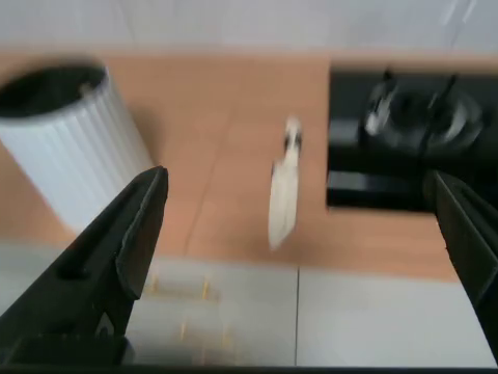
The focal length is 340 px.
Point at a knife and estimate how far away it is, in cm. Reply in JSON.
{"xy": [283, 192], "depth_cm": 53.1}
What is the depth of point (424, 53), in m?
0.81
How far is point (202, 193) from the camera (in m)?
0.55
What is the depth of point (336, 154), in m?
0.60
